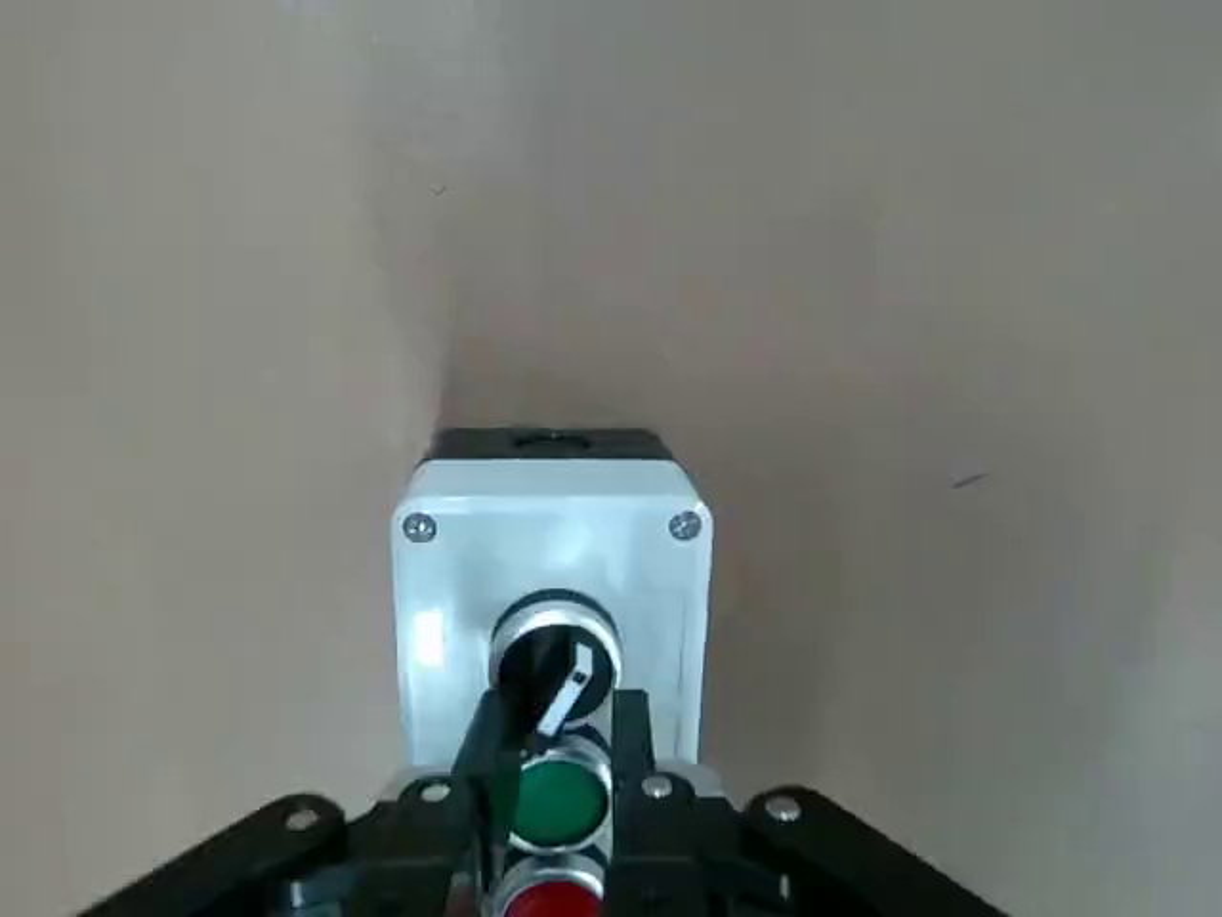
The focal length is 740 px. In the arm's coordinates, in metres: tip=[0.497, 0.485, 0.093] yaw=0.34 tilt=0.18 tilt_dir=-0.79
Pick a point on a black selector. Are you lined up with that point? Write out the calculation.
Black selector: at (558, 671)
Going straight down, the gripper lands at: (572, 715)
Error right in the picture ~ -0.002 m
Error up in the picture ~ 0.012 m
Picture right, in the arm's axes = (cos(yaw), sin(yaw)) = (cos(0.34), sin(0.34)) = (0.943, 0.333)
Picture up, in the arm's axes = (-sin(yaw), cos(yaw)) = (-0.333, 0.943)
Move = error right * picture right + error up * picture up = -0.002 * (0.943, 0.333) + 0.012 * (-0.333, 0.943) = (-0.006, 0.011) m
New position = tip + move = (0.497, 0.485) + (-0.006, 0.011) = (0.491, 0.496) m
Length of the move = sqrt((-0.006)**2 + 0.011**2) = 0.013 m
Lined up (within 0.02 m)? 0.013 < 0.02, so yes
